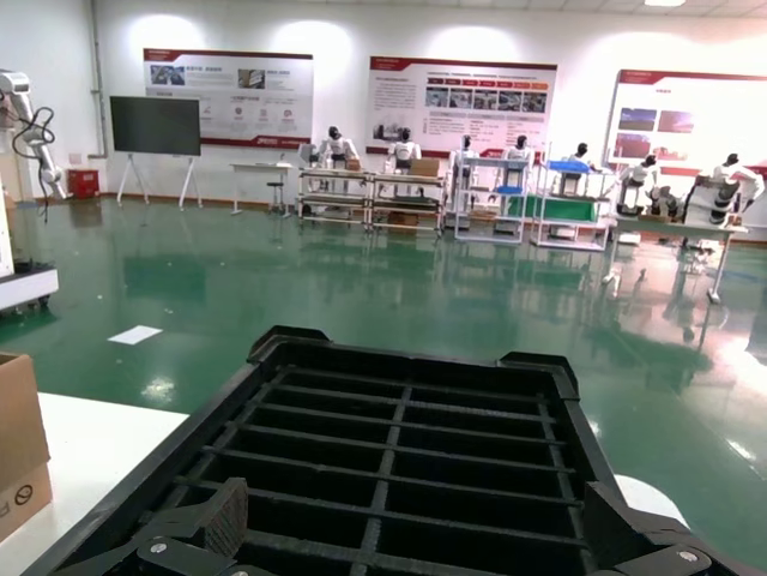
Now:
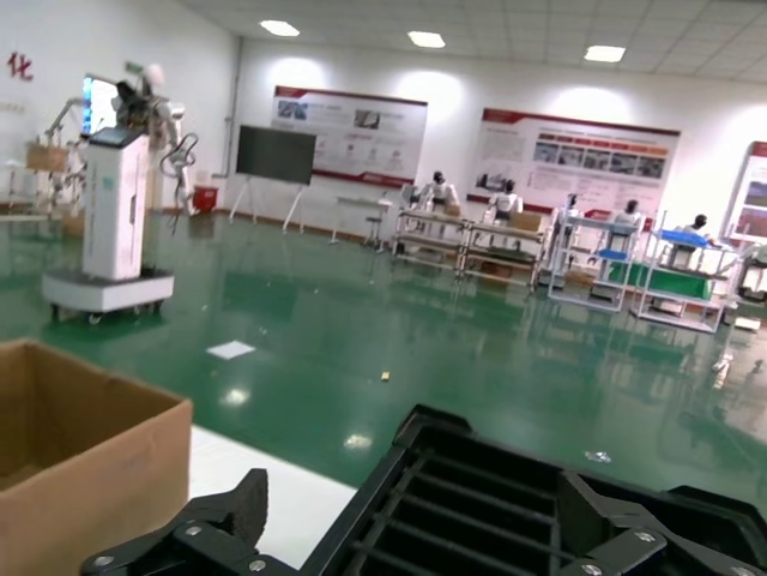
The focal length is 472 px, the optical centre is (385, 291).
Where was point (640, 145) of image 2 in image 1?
[523, 82]
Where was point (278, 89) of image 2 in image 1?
[147, 52]
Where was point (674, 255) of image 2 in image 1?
[563, 183]
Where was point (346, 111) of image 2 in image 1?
[228, 71]
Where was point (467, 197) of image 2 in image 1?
[367, 150]
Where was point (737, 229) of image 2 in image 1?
[614, 153]
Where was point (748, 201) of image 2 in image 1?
[621, 126]
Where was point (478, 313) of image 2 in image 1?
[392, 263]
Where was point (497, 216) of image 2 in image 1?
[398, 165]
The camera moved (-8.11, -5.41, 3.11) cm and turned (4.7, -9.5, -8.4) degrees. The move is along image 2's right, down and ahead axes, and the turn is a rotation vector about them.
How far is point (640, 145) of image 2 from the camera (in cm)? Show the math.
Same point in image 1: (523, 82)
Lens distortion: small
With the camera's turn undone = (523, 82) rotated by (-4.7, 9.5, 8.4) degrees = (635, 143)
Shift in x = 635 - 640 = -5 px, too small to triangulate
Estimated depth ≈ 620.8 cm
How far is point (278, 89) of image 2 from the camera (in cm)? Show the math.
Same point in image 1: (147, 52)
Lens distortion: small
With the camera's turn undone = (147, 52) rotated by (-4.7, 9.5, 8.4) degrees = (275, 88)
Shift in x = 275 - 278 = -3 px, too small to triangulate
Estimated depth ≈ 739.9 cm
